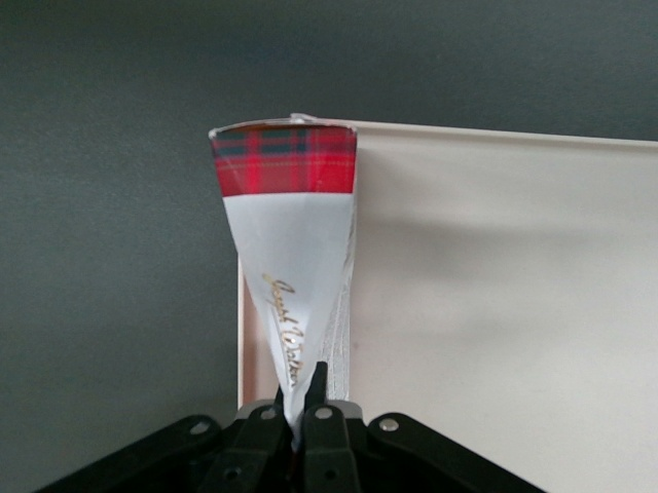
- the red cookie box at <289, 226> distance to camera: 12.9 centimetres
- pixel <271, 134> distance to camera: 12.9 centimetres
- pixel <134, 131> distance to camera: 21.7 centimetres
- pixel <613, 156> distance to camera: 25.0 centimetres
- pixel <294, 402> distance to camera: 12.4 centimetres
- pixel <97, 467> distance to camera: 9.3 centimetres
